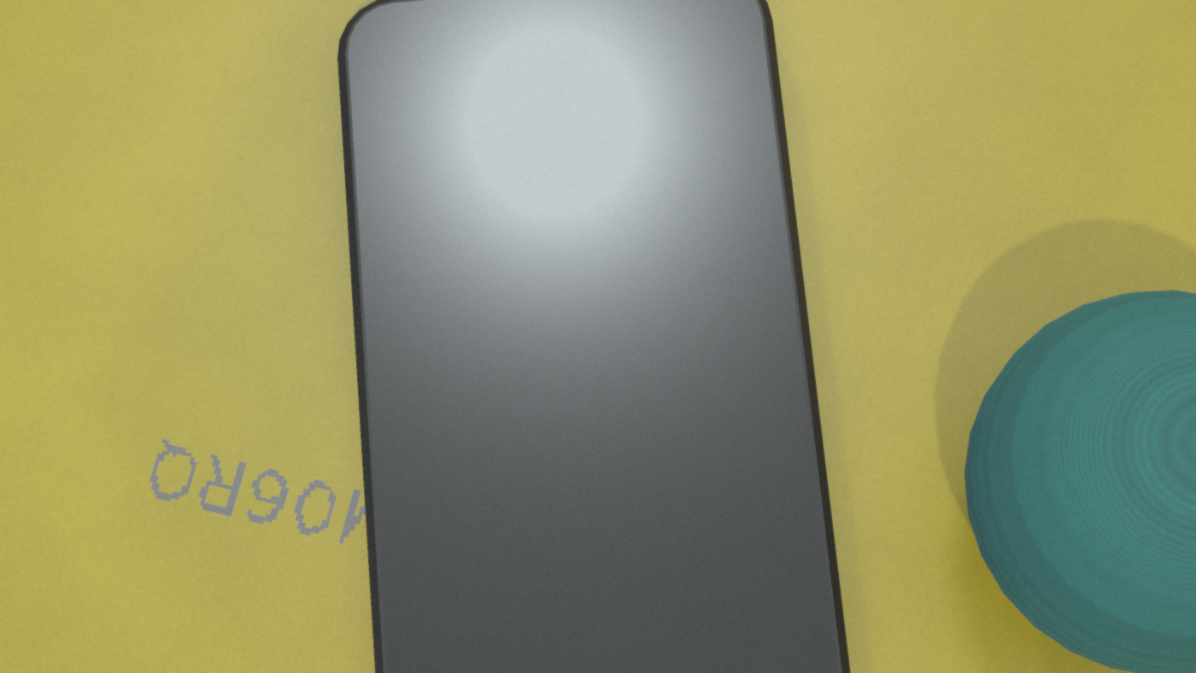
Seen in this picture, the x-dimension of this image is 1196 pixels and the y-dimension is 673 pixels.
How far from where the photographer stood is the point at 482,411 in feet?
1.07

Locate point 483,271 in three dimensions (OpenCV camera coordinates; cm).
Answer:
(-1.9, -1.1, 33.2)

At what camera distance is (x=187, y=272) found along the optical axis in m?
0.34

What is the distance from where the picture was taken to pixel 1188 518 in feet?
0.90

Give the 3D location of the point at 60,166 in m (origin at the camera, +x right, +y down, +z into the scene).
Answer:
(-0.091, -0.029, 0.346)

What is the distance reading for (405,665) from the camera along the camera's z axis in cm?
31.6

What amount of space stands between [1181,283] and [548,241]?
105 millimetres

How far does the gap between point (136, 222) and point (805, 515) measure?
12.2 cm

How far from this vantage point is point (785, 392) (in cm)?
32.7

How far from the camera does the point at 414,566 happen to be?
32.0cm

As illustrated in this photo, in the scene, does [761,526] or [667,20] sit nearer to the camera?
[761,526]

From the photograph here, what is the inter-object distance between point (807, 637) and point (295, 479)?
8.7 centimetres

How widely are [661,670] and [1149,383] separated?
88mm

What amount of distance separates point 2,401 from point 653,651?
0.377ft

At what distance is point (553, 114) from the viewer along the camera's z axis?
1.111 ft

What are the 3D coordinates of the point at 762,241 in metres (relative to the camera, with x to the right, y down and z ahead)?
(0.027, -0.016, 0.333)

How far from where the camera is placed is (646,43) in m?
0.34

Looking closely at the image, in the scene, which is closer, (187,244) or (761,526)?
(761,526)

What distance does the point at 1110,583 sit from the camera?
0.28m
